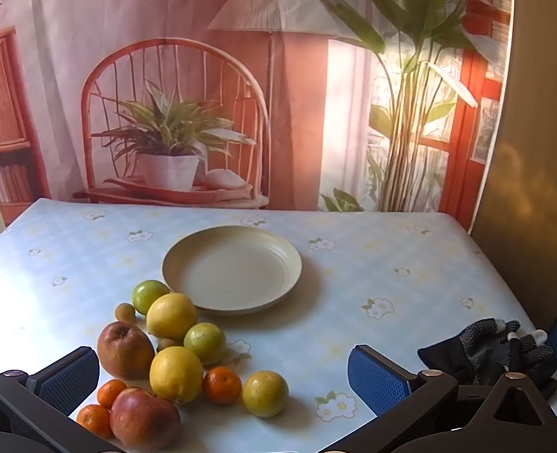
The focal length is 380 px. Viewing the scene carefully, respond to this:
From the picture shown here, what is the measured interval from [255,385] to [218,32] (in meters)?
0.604

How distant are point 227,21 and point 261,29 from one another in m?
0.062

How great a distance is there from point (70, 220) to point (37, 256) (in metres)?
0.120

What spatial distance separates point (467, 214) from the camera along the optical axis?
83.7cm

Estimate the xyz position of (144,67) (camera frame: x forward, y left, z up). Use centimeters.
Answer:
(67.8, 25.2, 31.9)

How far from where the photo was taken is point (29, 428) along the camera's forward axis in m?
0.057

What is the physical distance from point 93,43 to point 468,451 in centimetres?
82.2

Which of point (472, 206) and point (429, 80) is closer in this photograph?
point (429, 80)

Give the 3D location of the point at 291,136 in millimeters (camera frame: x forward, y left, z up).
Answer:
(768, -29, 182)

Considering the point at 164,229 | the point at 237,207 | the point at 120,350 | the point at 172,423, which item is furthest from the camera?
the point at 237,207

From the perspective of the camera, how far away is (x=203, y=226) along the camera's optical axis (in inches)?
25.97

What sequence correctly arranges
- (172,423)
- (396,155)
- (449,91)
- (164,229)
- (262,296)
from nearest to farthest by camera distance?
(172,423) → (262,296) → (164,229) → (449,91) → (396,155)

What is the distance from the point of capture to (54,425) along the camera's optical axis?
2.30 inches

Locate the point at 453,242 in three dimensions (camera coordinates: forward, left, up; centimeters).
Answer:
(65.2, -32.0, -2.4)

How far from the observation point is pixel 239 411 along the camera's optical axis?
0.357 meters

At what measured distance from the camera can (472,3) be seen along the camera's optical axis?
0.593 metres

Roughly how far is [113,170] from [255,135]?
33.2 cm

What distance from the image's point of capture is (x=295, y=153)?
78.9 centimetres

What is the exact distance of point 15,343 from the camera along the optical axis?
0.398 metres

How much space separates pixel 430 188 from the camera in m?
0.808

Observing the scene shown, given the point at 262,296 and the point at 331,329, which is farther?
the point at 262,296

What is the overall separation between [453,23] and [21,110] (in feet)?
3.072
